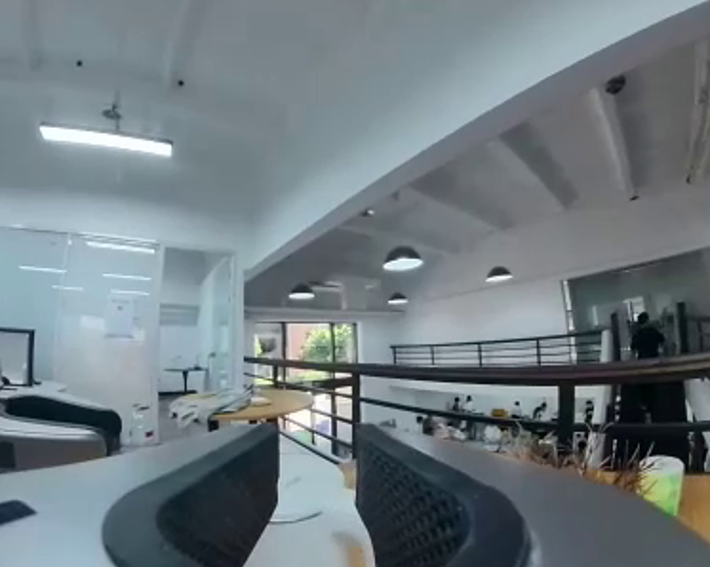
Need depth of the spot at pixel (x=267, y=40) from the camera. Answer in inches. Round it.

84 in

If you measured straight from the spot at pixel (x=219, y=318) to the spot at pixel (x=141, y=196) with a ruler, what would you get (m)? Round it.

1.99 m

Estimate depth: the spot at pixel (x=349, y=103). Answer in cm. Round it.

214 cm

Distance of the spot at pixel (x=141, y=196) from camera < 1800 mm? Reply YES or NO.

NO

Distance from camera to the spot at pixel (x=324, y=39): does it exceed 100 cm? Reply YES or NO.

YES

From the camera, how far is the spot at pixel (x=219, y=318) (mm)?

3828 mm

